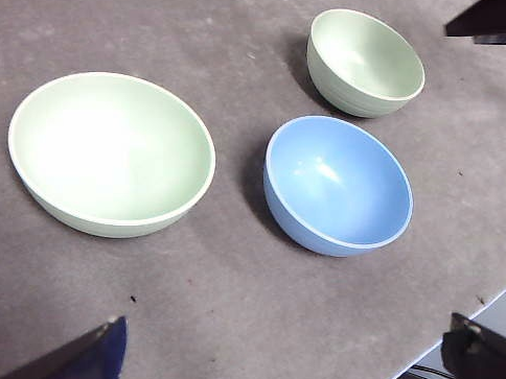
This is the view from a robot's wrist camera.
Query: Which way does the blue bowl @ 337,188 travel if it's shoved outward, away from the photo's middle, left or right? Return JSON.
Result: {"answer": "right"}
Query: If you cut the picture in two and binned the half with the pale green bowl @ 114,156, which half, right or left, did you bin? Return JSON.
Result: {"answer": "left"}
